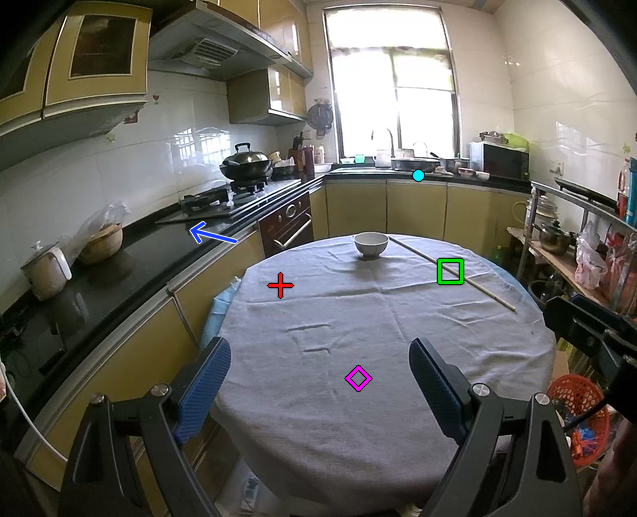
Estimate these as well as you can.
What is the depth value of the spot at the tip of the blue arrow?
68.2 cm
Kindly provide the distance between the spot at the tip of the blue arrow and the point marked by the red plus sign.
33.0 cm
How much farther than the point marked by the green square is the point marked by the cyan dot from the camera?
78.9 cm
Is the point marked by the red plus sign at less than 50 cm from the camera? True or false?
false
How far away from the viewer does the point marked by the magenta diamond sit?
38.4 cm
